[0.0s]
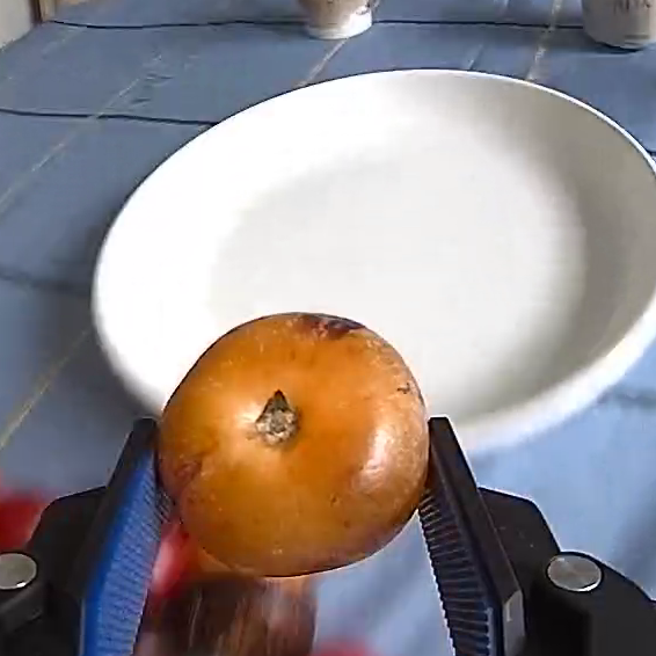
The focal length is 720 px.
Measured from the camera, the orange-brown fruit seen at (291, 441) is 4 inches away.
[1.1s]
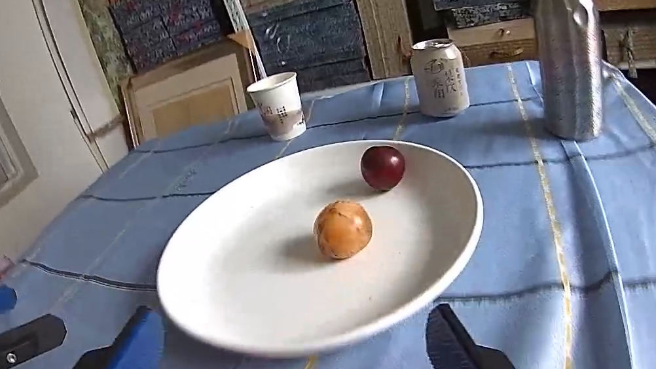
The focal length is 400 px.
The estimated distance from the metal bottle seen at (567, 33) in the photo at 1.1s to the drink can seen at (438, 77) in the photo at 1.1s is 7 inches.
